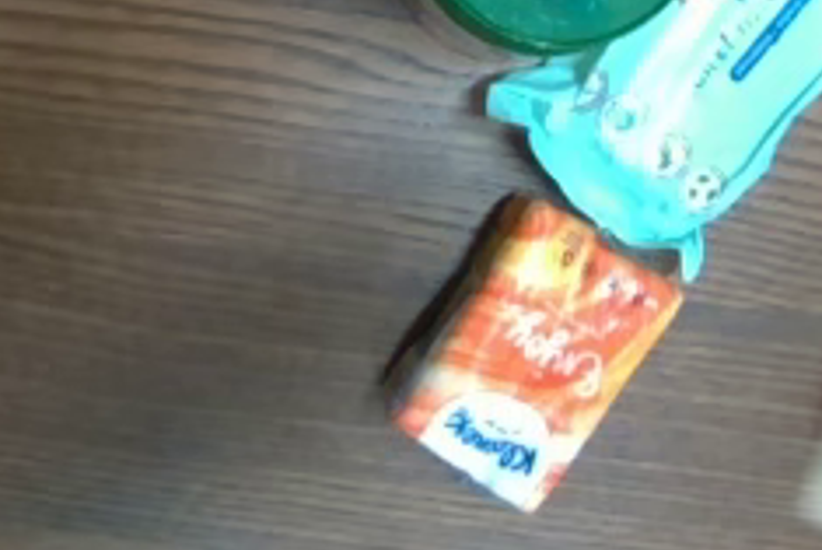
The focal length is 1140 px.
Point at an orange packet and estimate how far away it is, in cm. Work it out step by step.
Position in the image: (561, 317)
Edges: (455, 463), (602, 242)
Span in pixels = sqrt((602 - 455)**2 + (463 - 242)**2) = 265 px
Physical span ~ 7.2 cm
Depth = focal length * physical span / span in pixels = 1140 * 7.2 / 265 = 31.0 cm
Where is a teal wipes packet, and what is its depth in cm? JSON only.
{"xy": [659, 110], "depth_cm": 30.6}
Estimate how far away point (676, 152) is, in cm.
30.9
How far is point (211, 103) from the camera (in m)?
0.328
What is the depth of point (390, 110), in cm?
33.1
